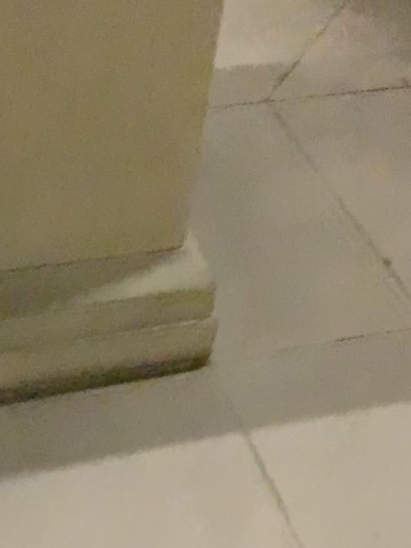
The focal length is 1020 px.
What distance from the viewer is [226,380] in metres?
1.91

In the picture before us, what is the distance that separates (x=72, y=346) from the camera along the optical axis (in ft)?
5.87

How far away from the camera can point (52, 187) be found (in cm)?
161

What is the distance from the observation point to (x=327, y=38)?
2.99 metres

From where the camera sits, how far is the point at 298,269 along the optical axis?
7.14ft

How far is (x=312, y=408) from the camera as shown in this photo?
1894 mm

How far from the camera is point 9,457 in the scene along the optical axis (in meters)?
1.71

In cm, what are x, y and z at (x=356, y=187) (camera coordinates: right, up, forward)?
(35, 20, 244)

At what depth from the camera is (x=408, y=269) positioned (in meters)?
2.23

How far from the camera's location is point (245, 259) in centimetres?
218
